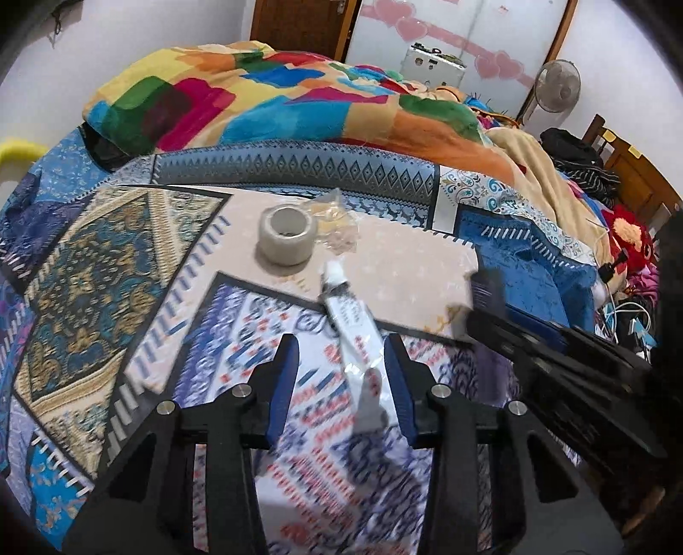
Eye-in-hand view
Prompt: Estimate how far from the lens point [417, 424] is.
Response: 6 cm from the camera.

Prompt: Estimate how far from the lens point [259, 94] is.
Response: 34 cm from the camera.

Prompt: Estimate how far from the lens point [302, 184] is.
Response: 28 cm from the camera.

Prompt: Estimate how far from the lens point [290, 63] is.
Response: 48 cm from the camera.

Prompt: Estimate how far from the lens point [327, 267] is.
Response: 17 cm from the camera.

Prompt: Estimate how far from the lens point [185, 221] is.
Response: 18 cm from the camera.

